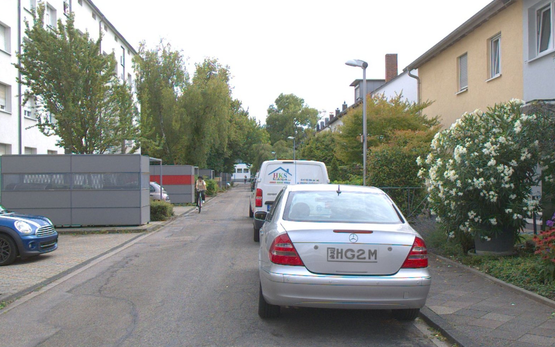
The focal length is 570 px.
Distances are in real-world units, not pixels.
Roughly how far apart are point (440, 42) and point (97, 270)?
14510 mm

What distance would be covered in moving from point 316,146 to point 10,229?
84.0 feet

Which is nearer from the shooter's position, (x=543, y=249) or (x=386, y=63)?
(x=543, y=249)

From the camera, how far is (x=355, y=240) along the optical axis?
5425 mm

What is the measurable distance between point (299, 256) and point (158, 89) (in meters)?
46.0

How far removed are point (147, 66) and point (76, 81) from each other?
28.7 metres

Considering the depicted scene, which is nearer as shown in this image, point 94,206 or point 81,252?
point 81,252

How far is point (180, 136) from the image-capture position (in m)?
52.4

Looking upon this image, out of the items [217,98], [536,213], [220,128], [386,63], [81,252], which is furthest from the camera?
[220,128]

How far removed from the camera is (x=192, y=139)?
4982 cm

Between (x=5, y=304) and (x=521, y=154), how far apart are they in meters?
7.75

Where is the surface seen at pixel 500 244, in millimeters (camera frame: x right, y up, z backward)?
(3738, -1128, -9561)

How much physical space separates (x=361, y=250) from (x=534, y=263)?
362cm

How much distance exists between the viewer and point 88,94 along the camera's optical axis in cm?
2318

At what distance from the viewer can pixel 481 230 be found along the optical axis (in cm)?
925

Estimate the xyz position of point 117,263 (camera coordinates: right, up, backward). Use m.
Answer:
(-3.05, -1.63, -10.90)

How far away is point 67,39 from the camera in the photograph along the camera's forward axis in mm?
22755

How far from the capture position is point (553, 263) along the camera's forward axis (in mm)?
7289

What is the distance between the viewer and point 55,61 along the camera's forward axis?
21.9m

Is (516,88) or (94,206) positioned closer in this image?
(516,88)

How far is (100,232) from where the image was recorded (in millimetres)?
17669

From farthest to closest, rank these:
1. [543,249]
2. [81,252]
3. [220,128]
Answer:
1. [220,128]
2. [81,252]
3. [543,249]

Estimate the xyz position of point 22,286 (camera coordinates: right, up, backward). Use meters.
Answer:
(-3.80, -1.61, -8.56)
